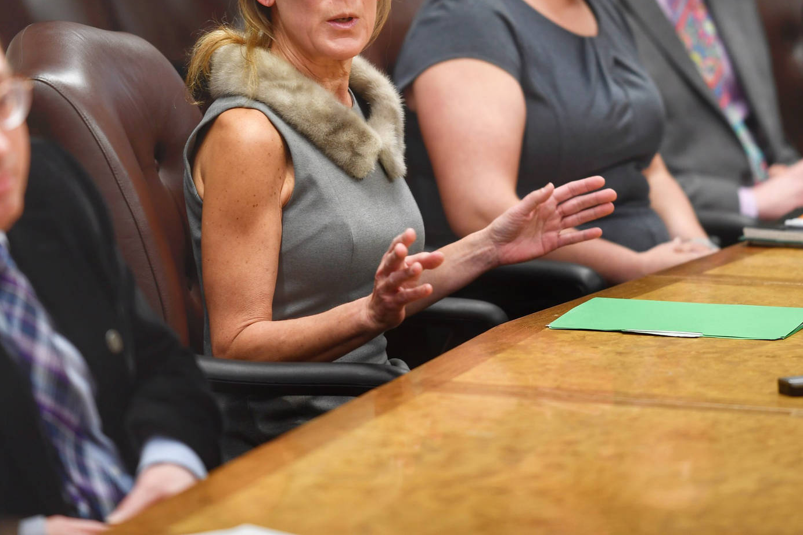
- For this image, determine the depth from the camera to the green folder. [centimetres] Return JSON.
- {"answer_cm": 234}
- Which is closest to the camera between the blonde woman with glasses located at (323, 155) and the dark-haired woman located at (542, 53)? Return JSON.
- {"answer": "blonde woman with glasses"}
